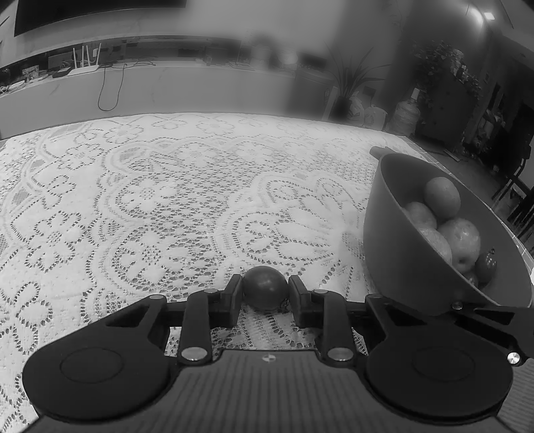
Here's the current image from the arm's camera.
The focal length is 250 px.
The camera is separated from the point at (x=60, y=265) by 5.5 in.
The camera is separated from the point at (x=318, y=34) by 60.4 in.
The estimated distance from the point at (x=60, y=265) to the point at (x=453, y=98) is 135.0 in.
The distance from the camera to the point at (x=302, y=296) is 4.5 in.
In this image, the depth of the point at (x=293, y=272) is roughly 7.5 in.
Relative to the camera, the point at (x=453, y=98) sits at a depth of 82.2 in.
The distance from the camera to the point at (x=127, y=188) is 8.5 in.
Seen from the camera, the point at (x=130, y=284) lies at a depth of 5.9 in.
